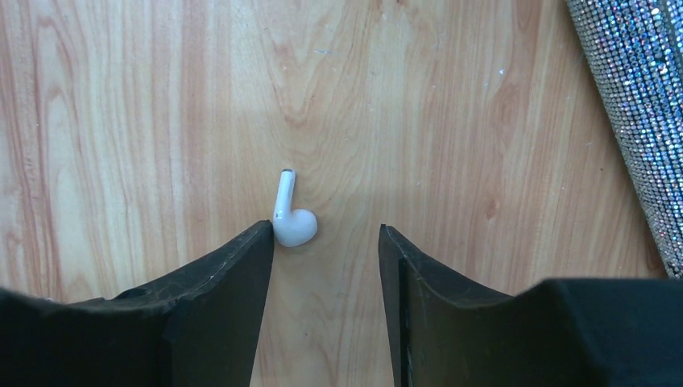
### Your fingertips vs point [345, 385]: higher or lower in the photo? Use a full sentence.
The fingertips are higher in the photo.

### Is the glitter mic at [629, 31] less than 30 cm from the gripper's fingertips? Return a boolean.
true

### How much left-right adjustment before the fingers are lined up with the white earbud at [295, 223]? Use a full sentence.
The left-right offset of the white earbud at [295, 223] with respect to the end effector is 13 mm to the left.

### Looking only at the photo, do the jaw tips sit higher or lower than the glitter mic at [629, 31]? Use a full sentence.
The jaw tips are lower in the photo.

